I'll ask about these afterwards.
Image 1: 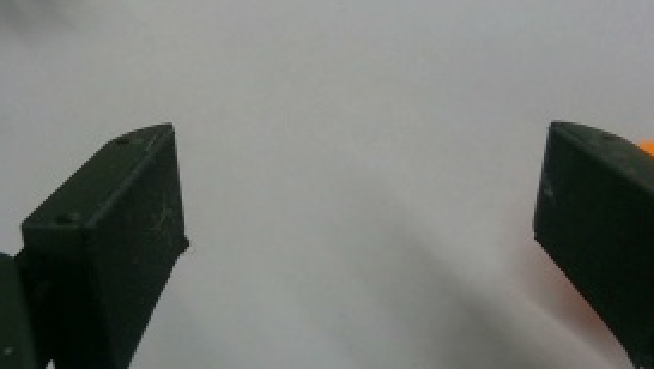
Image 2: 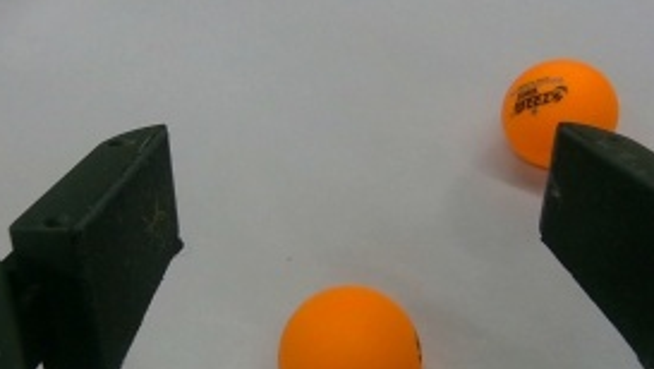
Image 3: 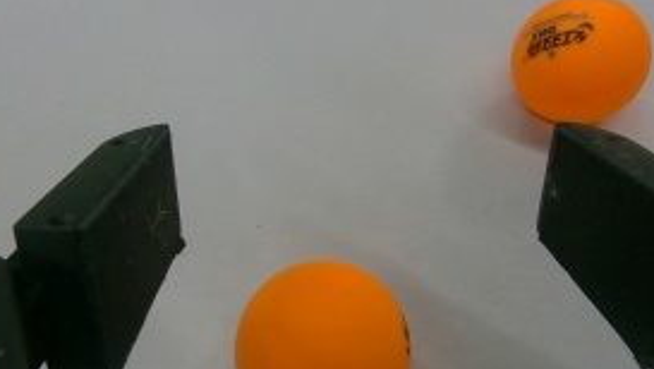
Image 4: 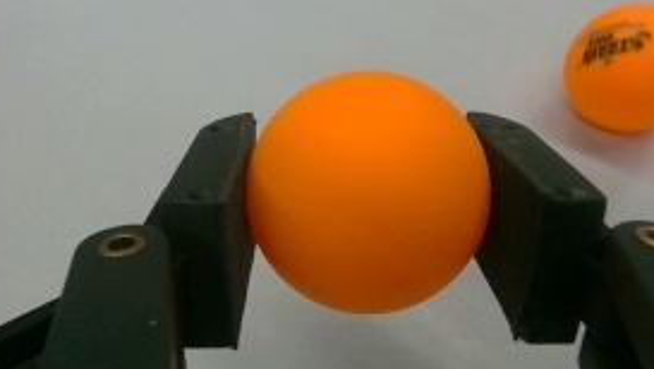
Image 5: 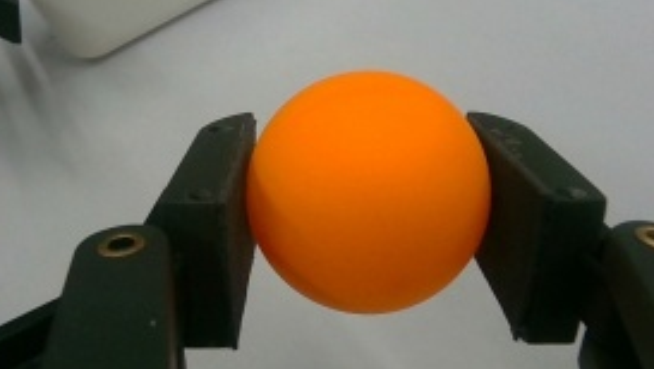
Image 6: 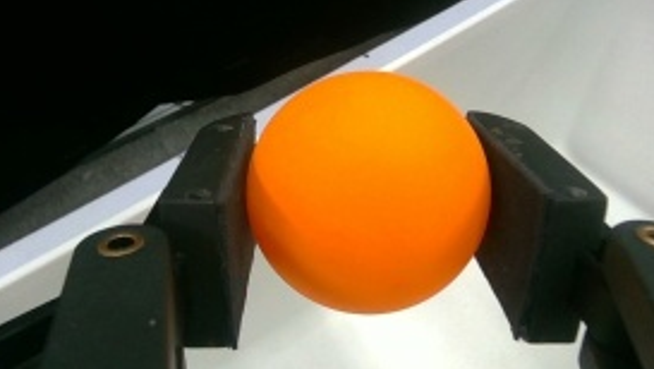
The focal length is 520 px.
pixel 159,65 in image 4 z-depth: 0.226 metres.
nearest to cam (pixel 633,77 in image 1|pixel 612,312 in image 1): Pixel 612,312 in image 1.
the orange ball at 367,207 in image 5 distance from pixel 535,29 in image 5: 0.240 metres.
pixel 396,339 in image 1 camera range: 0.138 metres.
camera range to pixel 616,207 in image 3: 0.083 metres.
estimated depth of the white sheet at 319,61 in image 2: 0.260 metres.
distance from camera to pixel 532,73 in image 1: 0.179 metres.
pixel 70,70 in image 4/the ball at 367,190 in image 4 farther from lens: Pixel 70,70 in image 4.
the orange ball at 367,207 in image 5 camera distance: 0.075 metres.
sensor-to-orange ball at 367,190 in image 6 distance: 0.080 metres.
